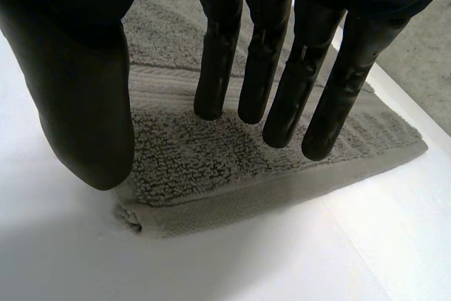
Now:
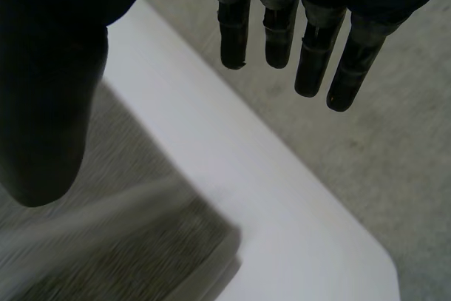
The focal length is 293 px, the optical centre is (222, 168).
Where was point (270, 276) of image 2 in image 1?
out of view
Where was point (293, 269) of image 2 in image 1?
out of view
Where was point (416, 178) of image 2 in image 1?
out of view
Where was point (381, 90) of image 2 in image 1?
out of view
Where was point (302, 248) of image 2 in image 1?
out of view
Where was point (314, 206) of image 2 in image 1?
out of view
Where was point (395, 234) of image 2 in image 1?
out of view
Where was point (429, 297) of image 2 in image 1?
out of view
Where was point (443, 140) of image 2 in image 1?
out of view
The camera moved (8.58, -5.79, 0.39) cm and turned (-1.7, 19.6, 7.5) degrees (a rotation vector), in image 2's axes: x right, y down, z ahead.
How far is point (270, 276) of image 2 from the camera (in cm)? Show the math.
Same point in image 1: out of view, so can't triangulate
Estimated depth ~ 30.5 cm
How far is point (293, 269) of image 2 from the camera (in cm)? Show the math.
Same point in image 1: out of view, so can't triangulate
Estimated depth ~ 34.1 cm
